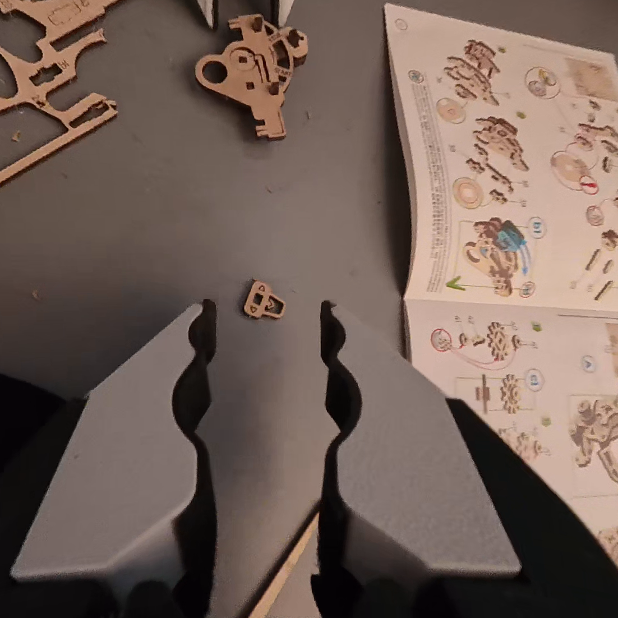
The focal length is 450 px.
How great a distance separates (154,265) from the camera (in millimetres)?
171

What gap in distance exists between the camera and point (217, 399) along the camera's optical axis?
0.543 ft

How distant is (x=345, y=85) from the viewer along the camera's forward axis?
22.0cm

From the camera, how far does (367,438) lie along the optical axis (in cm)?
8.4

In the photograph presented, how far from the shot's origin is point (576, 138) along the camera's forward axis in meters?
0.242

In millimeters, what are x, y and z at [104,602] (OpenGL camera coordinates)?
(-29, -41, -57)

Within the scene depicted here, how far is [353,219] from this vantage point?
204mm

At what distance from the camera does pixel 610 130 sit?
0.829 ft

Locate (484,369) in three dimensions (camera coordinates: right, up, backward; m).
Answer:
(0.076, -0.028, -0.202)

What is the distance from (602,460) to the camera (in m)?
0.211

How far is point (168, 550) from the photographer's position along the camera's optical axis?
0.065 metres
